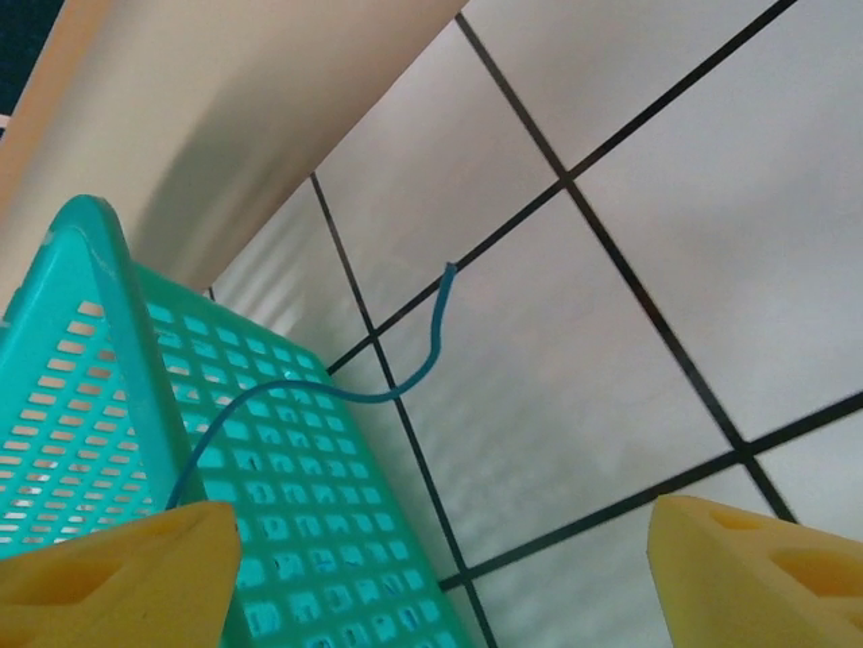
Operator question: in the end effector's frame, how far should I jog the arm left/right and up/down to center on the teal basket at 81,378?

Move 0.144 m left and 0.041 m down.

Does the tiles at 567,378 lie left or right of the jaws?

Confirmed: right.

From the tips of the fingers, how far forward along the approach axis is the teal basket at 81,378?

0.114 m or so.

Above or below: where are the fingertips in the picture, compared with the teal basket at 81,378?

The fingertips appear below the teal basket at 81,378 in the picture.

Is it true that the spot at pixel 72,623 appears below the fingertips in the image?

Yes.

